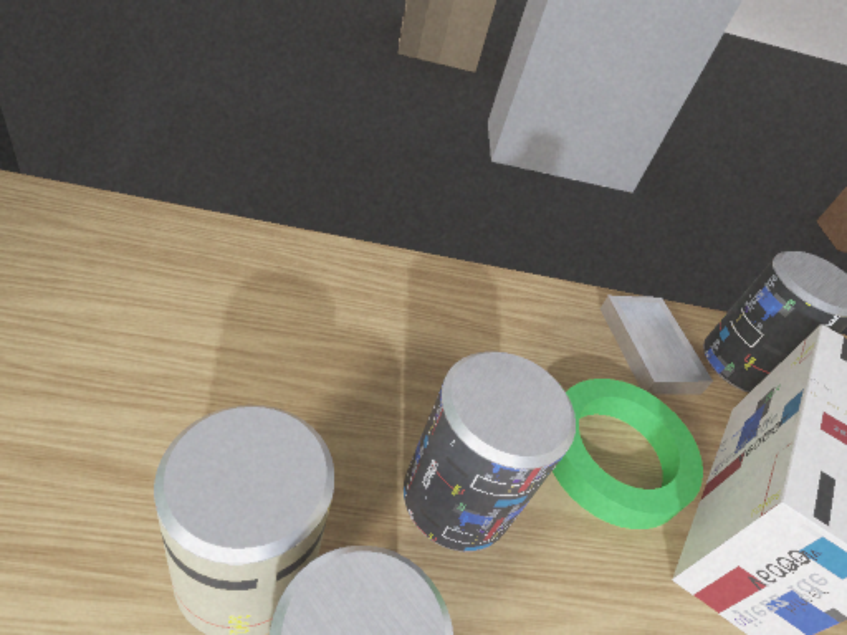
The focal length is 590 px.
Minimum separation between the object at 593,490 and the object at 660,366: 2.2 cm
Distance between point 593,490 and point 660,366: 16.8 cm
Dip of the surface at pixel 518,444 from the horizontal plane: 0 deg
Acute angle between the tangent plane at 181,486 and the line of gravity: 90 deg
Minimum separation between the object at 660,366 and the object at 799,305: 2.4 cm
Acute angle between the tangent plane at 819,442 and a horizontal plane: 0 deg
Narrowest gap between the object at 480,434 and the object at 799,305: 24.7 cm
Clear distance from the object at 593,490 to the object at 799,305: 10.1 cm
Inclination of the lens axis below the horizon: 44 deg
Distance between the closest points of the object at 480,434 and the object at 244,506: 6.2 cm
